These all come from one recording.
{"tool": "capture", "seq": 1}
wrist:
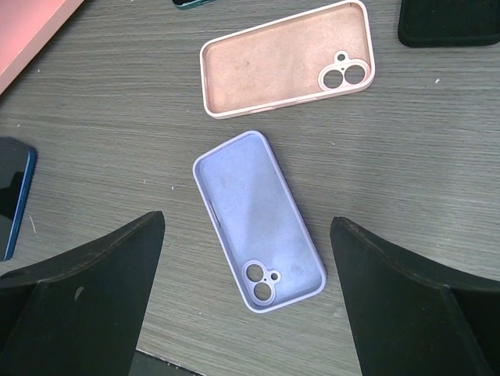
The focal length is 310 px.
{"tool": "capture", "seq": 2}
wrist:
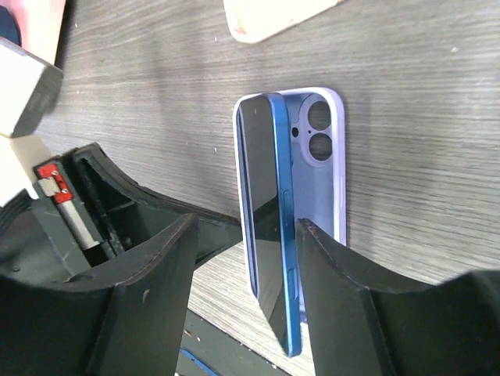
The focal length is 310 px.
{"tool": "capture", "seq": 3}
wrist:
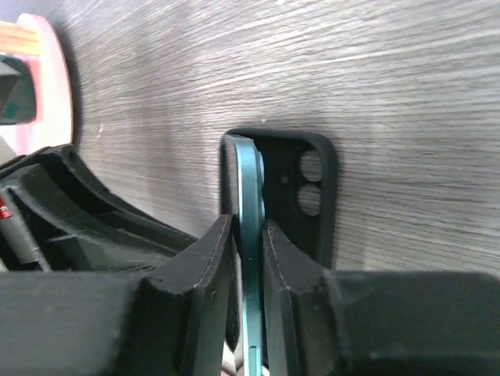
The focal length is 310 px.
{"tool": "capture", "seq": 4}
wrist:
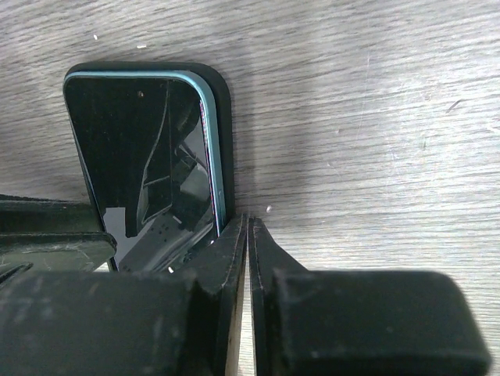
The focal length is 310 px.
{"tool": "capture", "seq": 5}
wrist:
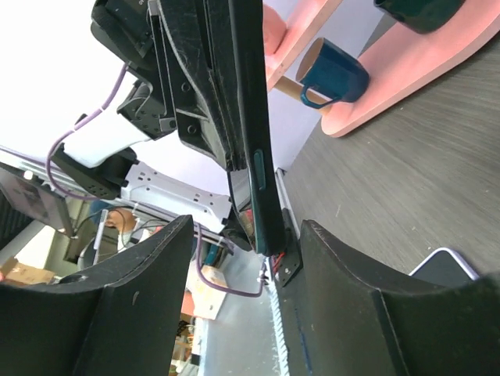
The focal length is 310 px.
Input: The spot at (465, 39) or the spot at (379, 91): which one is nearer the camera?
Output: the spot at (465, 39)
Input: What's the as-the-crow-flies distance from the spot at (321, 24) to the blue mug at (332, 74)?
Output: 0.133 m
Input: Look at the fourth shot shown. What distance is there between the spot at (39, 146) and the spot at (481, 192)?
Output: 0.213 m
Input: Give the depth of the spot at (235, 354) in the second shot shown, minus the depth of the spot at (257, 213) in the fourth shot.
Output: 0.135 m
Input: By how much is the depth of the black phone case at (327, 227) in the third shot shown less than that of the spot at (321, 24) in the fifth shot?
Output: 0.240 m
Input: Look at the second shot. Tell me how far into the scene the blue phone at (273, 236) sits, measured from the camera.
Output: 0.155 m
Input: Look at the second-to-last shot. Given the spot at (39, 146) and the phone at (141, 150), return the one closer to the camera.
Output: the phone at (141, 150)
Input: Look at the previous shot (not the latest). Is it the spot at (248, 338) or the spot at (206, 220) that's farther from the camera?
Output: the spot at (248, 338)
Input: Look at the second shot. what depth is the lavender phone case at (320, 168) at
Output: 0.179 m
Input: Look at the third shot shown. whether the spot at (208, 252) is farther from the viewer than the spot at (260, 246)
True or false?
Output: false
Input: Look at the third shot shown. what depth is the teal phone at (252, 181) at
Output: 0.116 m
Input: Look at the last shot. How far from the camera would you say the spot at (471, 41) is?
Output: 0.352 m
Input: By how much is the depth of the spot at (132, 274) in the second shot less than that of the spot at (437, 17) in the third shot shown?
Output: 0.028 m
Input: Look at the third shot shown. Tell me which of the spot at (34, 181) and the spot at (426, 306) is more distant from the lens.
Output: the spot at (34, 181)
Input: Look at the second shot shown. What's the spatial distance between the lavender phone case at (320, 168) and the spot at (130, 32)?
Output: 0.217 m
